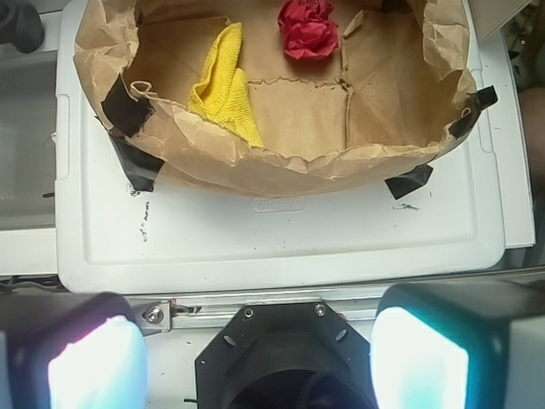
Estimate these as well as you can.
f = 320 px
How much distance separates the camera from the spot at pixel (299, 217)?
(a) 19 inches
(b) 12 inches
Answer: b
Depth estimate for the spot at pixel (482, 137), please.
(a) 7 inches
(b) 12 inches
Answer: b
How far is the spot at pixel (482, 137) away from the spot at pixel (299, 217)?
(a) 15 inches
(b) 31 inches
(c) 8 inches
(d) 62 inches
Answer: c
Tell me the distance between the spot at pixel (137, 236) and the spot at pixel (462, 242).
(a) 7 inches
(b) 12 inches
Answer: b
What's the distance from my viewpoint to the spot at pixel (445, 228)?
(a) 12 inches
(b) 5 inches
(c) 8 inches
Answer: a
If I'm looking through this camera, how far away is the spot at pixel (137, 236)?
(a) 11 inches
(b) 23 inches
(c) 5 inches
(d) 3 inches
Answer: a
